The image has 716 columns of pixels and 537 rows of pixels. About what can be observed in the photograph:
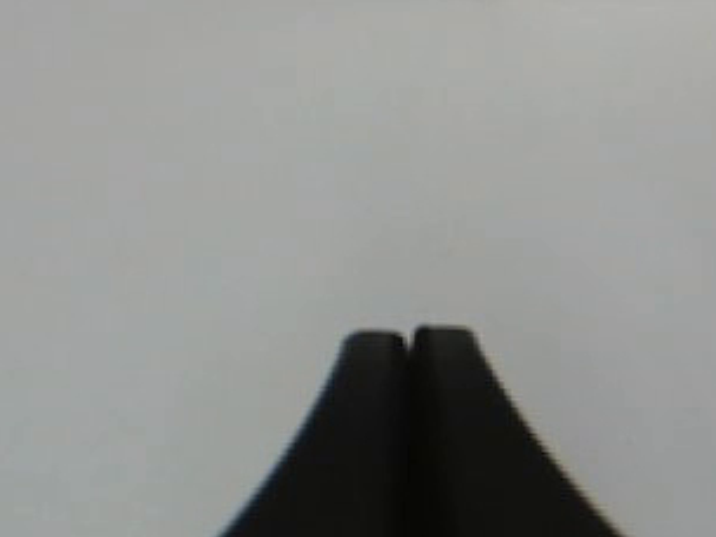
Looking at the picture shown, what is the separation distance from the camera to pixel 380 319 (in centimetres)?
42.9

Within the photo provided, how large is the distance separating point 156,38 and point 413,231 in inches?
6.19

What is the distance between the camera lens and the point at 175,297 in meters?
0.438

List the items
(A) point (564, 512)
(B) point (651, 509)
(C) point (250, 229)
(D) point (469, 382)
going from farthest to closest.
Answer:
(C) point (250, 229), (B) point (651, 509), (D) point (469, 382), (A) point (564, 512)

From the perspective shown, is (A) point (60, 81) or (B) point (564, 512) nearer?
(B) point (564, 512)

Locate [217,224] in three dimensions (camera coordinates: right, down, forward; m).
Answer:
(-0.054, -0.017, 0.456)

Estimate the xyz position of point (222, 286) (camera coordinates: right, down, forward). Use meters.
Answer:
(-0.050, 0.006, 0.440)

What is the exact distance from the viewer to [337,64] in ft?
1.656

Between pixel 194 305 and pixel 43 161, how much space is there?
3.88 inches

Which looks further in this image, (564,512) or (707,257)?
(707,257)

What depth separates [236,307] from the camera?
434 mm

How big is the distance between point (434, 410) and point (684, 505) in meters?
0.308

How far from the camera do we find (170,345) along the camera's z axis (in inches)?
16.77

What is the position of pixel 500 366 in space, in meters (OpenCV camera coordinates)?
(0.050, 0.034, 0.416)

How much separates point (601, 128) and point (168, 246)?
0.599 ft

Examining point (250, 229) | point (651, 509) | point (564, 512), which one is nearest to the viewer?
point (564, 512)

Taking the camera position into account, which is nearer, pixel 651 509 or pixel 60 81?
pixel 651 509

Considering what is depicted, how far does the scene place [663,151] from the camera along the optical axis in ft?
1.538

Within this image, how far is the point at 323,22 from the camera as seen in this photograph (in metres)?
0.521

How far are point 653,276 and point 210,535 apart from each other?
18.3cm

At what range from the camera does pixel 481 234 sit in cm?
44.9

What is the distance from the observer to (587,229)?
448 millimetres
